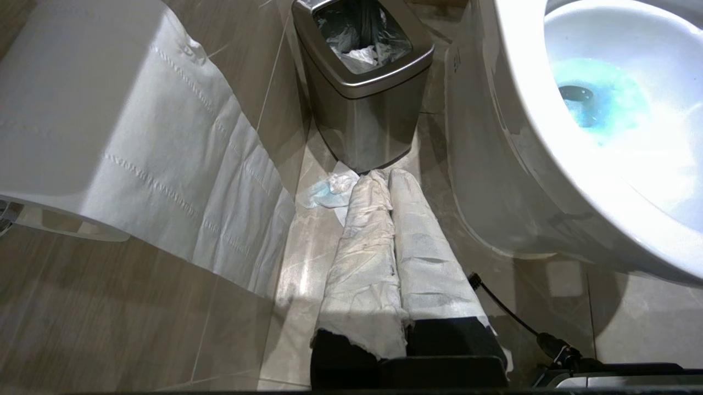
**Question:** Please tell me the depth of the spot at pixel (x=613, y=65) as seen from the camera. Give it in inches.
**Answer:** 21.5 in

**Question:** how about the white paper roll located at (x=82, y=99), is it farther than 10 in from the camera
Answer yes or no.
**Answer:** no

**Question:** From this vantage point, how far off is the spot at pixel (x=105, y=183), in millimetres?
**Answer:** 135 mm

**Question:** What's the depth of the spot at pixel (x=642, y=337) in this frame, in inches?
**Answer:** 26.2 in

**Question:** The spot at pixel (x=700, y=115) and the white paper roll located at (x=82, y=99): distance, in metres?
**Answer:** 0.668 m

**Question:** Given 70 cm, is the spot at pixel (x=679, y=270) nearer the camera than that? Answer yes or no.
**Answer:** yes

